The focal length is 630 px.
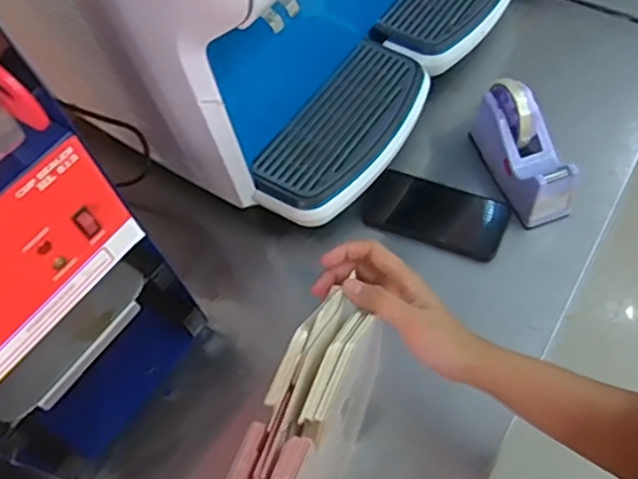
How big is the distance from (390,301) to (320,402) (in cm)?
10.5

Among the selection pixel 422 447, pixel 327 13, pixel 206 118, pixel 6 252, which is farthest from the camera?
pixel 327 13

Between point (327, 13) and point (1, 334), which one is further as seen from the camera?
point (327, 13)

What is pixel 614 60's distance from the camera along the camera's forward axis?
0.878m

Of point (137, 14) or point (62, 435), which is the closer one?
point (137, 14)

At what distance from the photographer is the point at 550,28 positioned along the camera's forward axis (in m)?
0.912

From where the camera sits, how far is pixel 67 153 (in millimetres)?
447

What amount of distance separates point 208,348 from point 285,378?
386mm

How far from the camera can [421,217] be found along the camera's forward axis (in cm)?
75.9

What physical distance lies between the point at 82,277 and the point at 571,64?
0.727 meters

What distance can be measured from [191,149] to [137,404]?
0.275 metres

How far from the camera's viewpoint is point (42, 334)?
1.663ft

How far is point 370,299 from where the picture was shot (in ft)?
1.477

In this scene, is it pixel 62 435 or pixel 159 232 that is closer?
pixel 62 435

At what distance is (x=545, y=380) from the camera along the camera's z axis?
1.480 feet

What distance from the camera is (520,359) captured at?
1.508 feet

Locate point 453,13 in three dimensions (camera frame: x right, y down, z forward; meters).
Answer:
(0.178, -0.297, 0.811)

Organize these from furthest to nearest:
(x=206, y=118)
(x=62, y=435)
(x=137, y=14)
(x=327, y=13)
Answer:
(x=327, y=13) → (x=62, y=435) → (x=206, y=118) → (x=137, y=14)

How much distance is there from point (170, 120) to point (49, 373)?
260 millimetres

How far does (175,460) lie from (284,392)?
0.370 meters

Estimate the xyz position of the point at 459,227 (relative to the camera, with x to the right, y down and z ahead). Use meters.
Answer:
(0.166, -0.014, 0.731)

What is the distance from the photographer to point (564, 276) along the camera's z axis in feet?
2.321

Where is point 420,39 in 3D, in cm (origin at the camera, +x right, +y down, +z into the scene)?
(13.1, -25.8, 80.1)
